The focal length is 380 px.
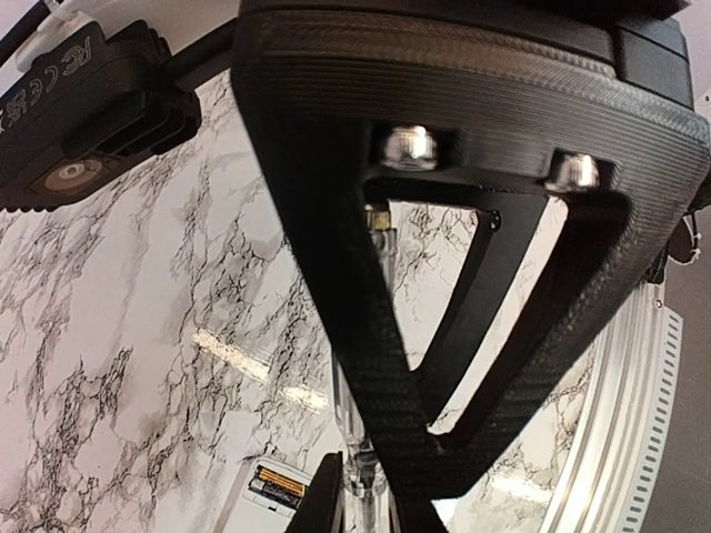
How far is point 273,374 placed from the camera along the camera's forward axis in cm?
28.1

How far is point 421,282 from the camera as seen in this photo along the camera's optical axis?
0.319 meters

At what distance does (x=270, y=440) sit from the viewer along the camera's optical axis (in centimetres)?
26.2

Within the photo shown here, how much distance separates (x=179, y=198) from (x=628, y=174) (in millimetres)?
368

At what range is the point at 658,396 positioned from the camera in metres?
0.293

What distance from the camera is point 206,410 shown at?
0.869ft

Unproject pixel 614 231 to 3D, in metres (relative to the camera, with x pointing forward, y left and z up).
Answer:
(0.042, -0.033, 0.006)

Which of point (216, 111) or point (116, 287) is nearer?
point (116, 287)

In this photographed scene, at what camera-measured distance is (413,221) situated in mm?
341

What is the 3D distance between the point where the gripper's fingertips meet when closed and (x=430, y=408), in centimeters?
2.5

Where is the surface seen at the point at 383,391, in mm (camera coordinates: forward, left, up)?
(55, -3, -18)

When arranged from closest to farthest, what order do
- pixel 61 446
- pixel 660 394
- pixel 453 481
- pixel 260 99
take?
pixel 260 99 → pixel 453 481 → pixel 61 446 → pixel 660 394

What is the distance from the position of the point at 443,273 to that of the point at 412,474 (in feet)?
0.896

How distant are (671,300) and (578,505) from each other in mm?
258

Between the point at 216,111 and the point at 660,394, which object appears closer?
the point at 660,394

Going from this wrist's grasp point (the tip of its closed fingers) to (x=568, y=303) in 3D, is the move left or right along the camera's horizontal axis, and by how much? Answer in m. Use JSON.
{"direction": "right", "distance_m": 0.028}

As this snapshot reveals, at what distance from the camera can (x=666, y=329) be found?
32.2cm

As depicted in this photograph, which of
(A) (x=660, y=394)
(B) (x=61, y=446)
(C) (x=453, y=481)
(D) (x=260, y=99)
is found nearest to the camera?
(D) (x=260, y=99)

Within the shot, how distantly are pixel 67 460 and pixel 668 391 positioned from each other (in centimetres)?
59.1

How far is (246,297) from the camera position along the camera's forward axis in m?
0.302

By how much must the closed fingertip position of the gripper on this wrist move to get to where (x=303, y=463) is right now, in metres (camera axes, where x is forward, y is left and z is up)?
(0.164, 0.045, -0.090)

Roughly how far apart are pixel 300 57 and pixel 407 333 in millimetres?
283

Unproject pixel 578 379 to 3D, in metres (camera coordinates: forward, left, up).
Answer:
(0.296, -0.198, -0.096)

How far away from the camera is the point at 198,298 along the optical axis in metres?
0.298

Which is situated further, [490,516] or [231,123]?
[231,123]

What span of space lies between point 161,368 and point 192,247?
110 millimetres

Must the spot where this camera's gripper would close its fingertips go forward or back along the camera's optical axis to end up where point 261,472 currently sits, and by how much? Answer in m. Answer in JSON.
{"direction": "forward", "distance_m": 0.148}
